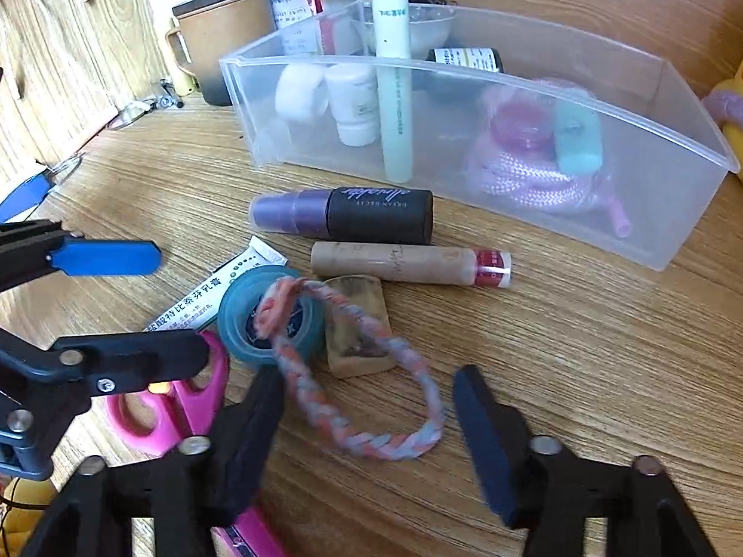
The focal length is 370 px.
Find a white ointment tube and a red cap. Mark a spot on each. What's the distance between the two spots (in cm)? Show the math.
White ointment tube: at (207, 299), depth ≈ 13.6 cm
Red cap: at (493, 269), depth ≈ 13.9 cm
Offset across the image ≈ 11.3 cm
Depth offset = 13.9 - 13.6 = 0.3 cm
Distance = √(offset across the image² + depth offset²) = √(11.3² + 0.3²) = 11.3 cm
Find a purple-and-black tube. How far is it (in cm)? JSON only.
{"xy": [344, 213], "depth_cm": 15.6}
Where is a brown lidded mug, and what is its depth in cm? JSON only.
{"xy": [219, 43], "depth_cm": 24.8}
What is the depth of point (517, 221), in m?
0.17
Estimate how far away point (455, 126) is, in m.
0.15
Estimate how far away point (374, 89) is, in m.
0.15
